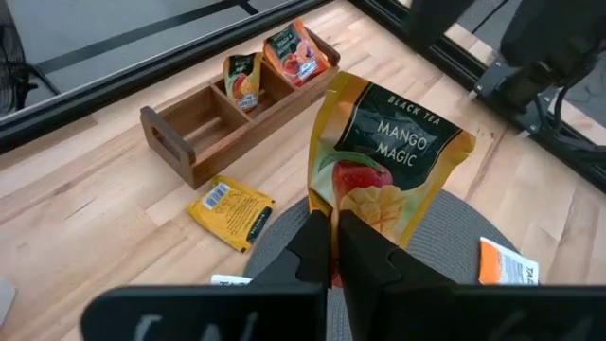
In the image, does the yellow sachet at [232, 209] appear up or down from the wooden tray at [203, 133]?
Answer: down
Quick check: is the yellow sachet too wide for fingers that open to 10 cm? Write 1 for yes and 0 for no.
Answer: 0
what sideways direction should the wooden tray at [203, 133] move in to be centred in the image horizontally?
Answer: right
